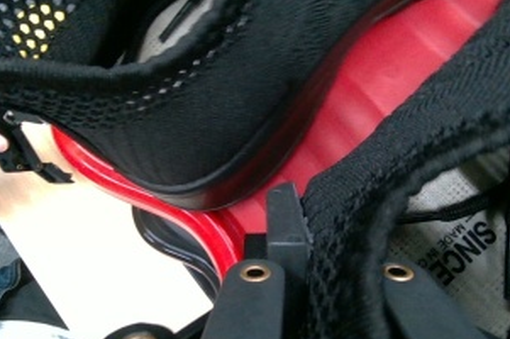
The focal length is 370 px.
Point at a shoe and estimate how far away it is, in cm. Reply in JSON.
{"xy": [194, 114], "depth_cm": 11.1}
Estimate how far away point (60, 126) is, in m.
0.10
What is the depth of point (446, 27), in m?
0.16
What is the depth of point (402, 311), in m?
0.06
